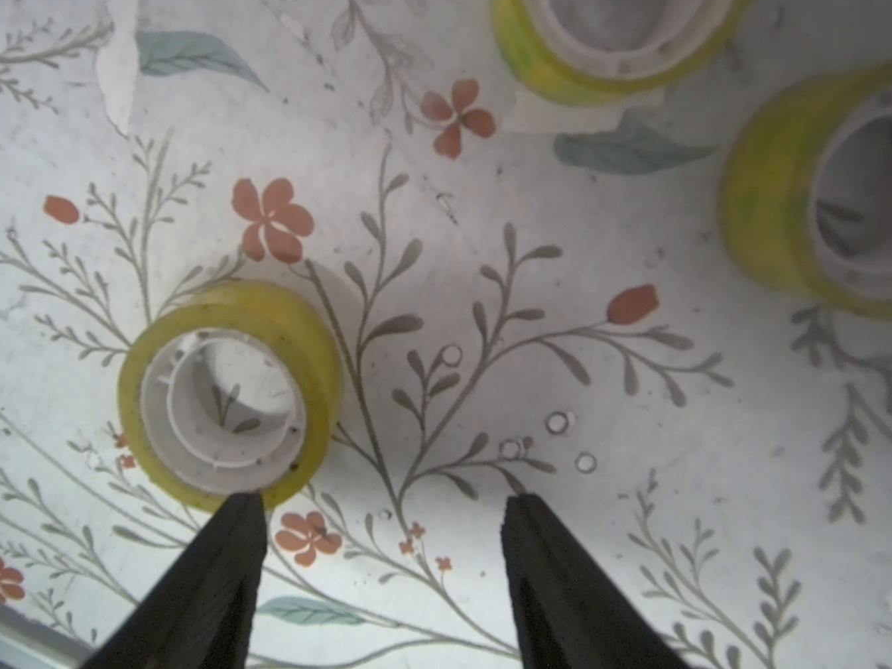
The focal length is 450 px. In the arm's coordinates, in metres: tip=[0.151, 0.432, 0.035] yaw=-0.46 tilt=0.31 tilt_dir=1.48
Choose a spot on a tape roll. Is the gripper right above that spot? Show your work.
Tape roll: pixel (217, 437)
Where the gripper would land: (391, 473)
Gap right in the picture ≈ -0.040 m
Gap up in the picture ≈ 0.013 m
Picture right, in the arm's axes = (cos(yaw), sin(yaw)) = (cos(-0.46), sin(-0.46)) = (0.896, -0.444)
Picture up, in the arm's axes = (-sin(yaw), cos(yaw)) = (0.444, 0.896)
Move = gap right × picture right + gap up × picture up = -0.040 × (0.896, -0.444) + 0.013 × (0.444, 0.896) = (-0.030, 0.029) m
Target = tip + move = (0.151, 0.432) + (-0.030, 0.029) = (0.121, 0.461) m
Distance to move = √((-0.030)² + 0.029²) = 0.042 m
Lined up (within 0.02 m)? 0.042 ≥ 0.02, so no
